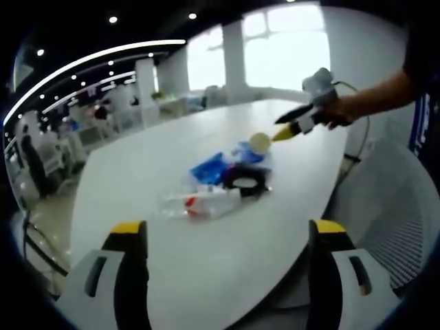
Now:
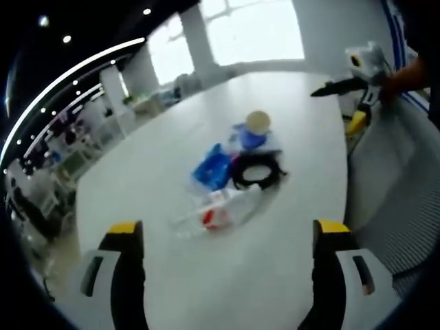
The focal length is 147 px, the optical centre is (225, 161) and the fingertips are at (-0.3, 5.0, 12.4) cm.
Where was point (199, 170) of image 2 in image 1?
[196, 168]
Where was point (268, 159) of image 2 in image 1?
[258, 174]
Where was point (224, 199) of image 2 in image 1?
[207, 191]
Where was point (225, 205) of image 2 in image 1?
[206, 196]
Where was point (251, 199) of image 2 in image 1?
[231, 200]
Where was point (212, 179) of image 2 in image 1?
[205, 178]
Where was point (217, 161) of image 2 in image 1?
[215, 166]
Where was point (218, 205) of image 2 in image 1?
[201, 195]
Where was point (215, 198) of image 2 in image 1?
[200, 189]
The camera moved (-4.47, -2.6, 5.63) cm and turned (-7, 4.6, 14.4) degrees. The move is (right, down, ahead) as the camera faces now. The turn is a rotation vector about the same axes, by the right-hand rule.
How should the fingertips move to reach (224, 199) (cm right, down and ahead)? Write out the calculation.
In image 1: (207, 191)
Lens distortion: small
With the camera's turn undone = (207, 191) rotated by (7, -4.6, -14.4) degrees = (201, 178)
Parallax in x = 201 − 224 = -23 px
Pixels from centre = 201 − 225 = -24 px
Depth = (focal length × move right − pixels from centre × move ahead) ÷ parallax = (147 × (-4.47) − (-24) × 5.63) ÷ (-23) = (-657.09 − (-135.12)) ÷ (-23) = -521.97 ÷ (-23) = 22.7 cm
Right of the camera = (x − centre x) × depth ÷ focal length = (224 − 225) × 22.7 ÷ 147 = -0.2 cm
Down from the camera = (y − centre y) × depth ÷ focal length = (199 − 161) × 22.7 ÷ 147 = 5.9 cm
From the fingertips = (right, down, depth) − fingertips = (-0.2, 5.9, 22.7) − (-0.3, 5.0, 12.4) = (0.1, 0.9, 10.3) cm
Would closing now pinch that exact spot? no
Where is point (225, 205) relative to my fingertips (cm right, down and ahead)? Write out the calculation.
In image 1: (206, 196)
Lens distortion: small
With the camera's turn undone = (206, 196) rotated by (7, -4.6, -14.4) degrees = (202, 183)
Parallax in x = 202 − 225 = -23 px
Pixels from centre = 202 − 225 = -23 px
Depth = (focal length × move right − pixels from centre × move ahead) ÷ parallax = (147 × (-4.47) − (-23) × 5.63) ÷ (-23) = (-657.09 − (-129.49)) ÷ (-23) = -527.6 ÷ (-23) = 22.9 cm
Right of the camera ≈ -0.1 cm
Down from the camera ≈ 7.0 cm
From the fingertips = (right, down, depth) − fingertips = (-0.1, 7.0, 22.9) − (-0.3, 5.0, 12.4) = (0.2, 2.0, 10.5) cm
Would closing now pinch that exact spot? no
